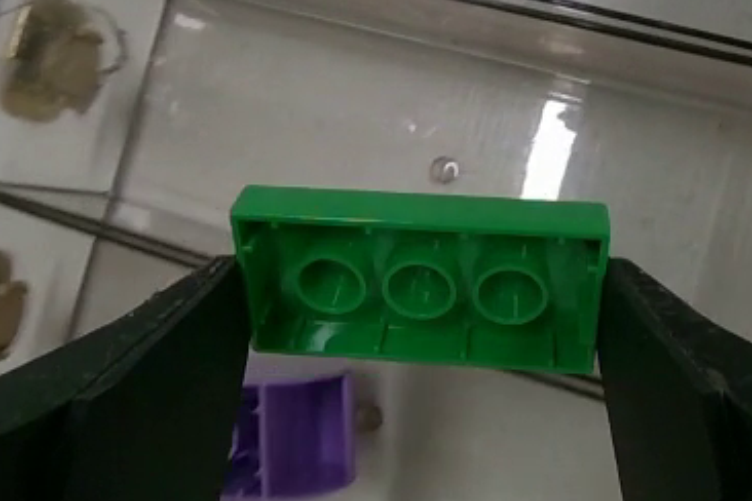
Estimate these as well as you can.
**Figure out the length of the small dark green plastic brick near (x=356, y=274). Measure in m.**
I'd put the small dark green plastic brick near (x=356, y=274) at 0.061 m.

